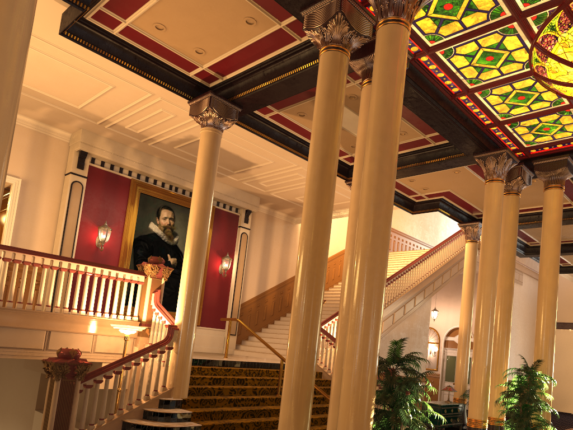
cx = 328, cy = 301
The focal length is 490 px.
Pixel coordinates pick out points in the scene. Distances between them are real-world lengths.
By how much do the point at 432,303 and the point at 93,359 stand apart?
1633 centimetres

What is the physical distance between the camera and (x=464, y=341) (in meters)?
13.6

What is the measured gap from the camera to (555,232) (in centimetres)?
913

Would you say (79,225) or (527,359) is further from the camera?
(527,359)

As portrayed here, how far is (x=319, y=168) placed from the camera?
5466 millimetres

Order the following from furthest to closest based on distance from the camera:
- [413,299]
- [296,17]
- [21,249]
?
[413,299] → [21,249] → [296,17]

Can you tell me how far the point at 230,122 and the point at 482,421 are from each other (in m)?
6.89

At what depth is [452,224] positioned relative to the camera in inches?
1003

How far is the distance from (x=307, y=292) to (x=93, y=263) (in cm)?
454

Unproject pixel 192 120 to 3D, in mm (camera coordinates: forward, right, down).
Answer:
(9987, -2763, -3715)

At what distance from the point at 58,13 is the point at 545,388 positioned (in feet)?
32.6

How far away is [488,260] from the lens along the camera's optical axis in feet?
29.6

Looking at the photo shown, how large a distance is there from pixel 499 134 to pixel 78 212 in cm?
916

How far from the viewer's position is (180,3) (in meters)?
6.34

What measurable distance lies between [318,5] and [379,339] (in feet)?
12.9

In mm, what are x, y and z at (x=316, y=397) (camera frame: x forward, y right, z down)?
(10011, -133, 1964)

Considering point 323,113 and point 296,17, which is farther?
point 296,17

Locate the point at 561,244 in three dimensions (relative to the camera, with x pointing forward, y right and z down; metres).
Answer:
(16.41, 7.96, -1.93)

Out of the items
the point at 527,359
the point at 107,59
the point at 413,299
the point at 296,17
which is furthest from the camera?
the point at 527,359

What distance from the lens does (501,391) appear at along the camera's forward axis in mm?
9380

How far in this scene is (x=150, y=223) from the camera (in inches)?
494

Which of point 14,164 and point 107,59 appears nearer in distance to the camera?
point 107,59

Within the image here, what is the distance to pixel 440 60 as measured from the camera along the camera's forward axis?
698 centimetres
